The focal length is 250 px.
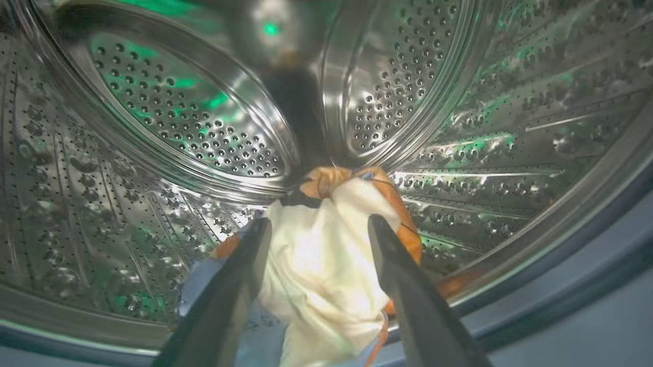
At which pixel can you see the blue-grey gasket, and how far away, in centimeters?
(586,265), 10.5 centimeters

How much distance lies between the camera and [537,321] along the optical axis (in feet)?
0.378

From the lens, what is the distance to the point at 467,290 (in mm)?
150

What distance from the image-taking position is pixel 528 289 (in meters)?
0.124

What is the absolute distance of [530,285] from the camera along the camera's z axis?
0.124 metres

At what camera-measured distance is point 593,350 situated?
0.093m

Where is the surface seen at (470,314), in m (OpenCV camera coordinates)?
(0.084, 0.070, 0.142)

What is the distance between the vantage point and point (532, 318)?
0.117 metres

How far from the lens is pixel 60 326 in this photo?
0.124m

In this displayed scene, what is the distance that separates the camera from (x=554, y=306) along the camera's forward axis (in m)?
0.111

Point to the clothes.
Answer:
[317,265]
